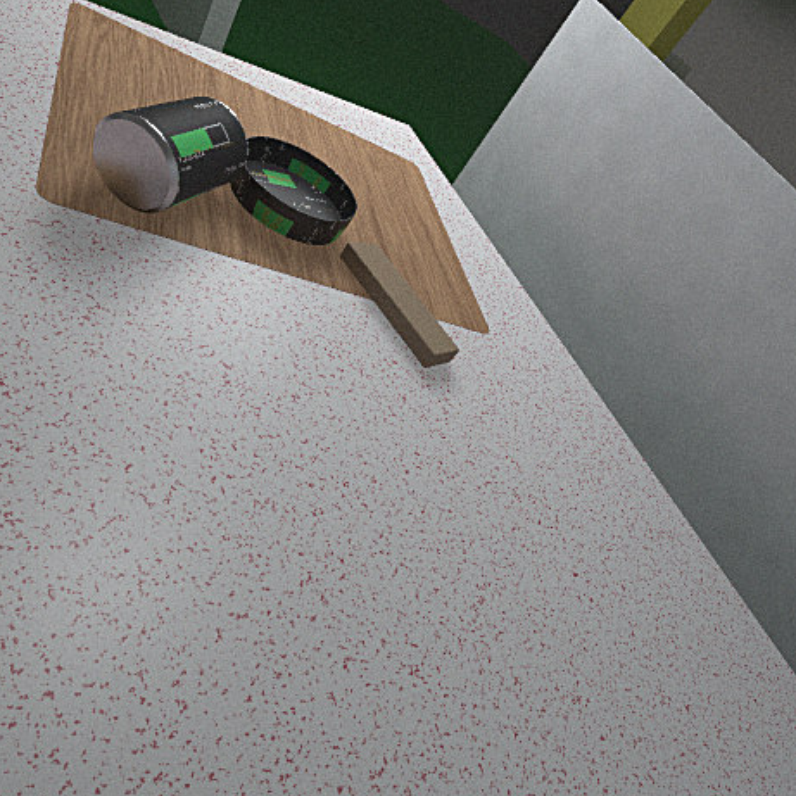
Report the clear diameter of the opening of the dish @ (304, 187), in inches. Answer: 5 inches.
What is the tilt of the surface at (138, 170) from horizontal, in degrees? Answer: 90°.
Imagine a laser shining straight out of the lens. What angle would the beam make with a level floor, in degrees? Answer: 37°.
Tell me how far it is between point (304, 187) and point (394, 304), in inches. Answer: 7 inches.
